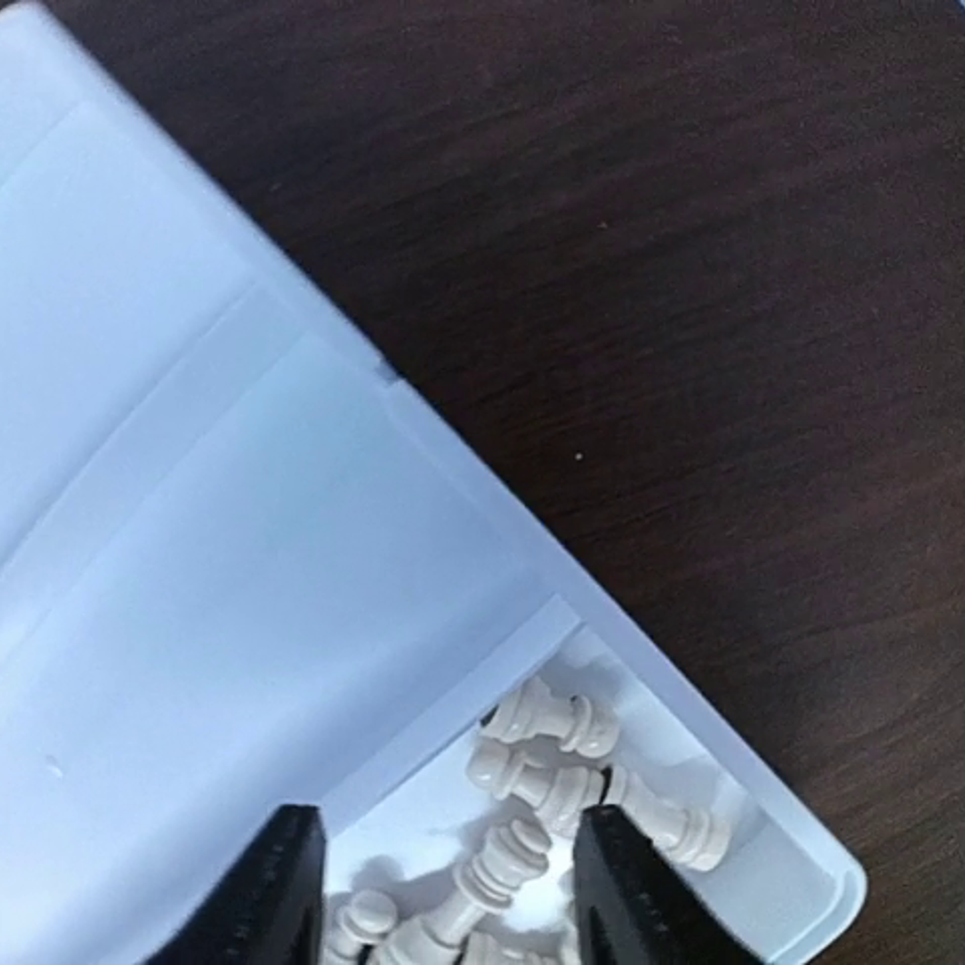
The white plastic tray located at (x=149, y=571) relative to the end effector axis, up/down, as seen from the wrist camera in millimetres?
8 mm up.
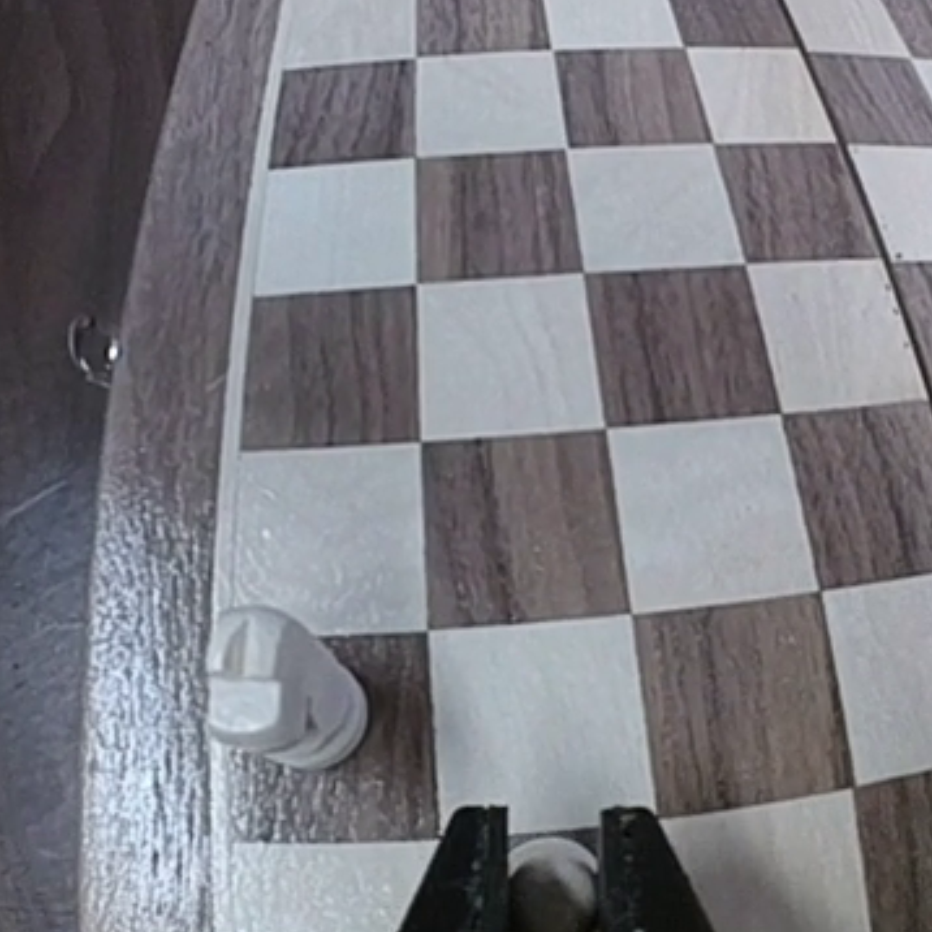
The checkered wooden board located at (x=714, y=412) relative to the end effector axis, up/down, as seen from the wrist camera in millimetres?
25 mm up.
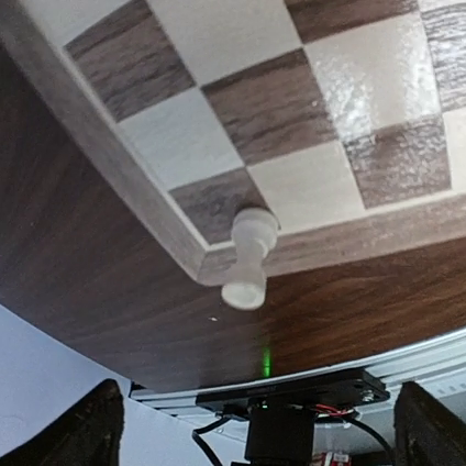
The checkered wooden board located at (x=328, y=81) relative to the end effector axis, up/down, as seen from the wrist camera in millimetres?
80 mm up.
